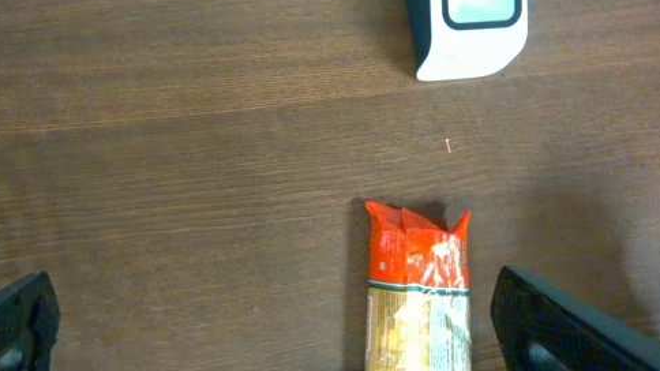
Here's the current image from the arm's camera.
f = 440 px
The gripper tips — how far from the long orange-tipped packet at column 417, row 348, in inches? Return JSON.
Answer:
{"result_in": 11.9}
